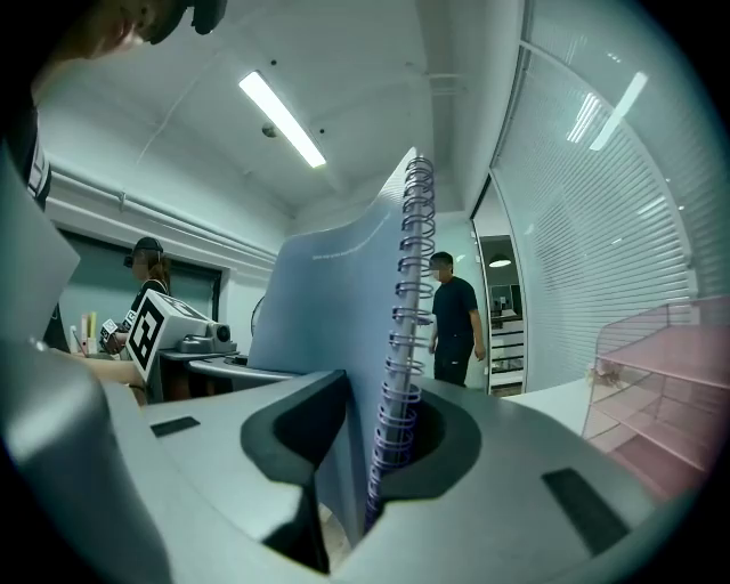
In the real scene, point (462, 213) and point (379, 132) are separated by 147cm, point to point.
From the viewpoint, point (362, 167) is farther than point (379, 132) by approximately 57cm.
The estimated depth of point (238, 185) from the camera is 190cm.
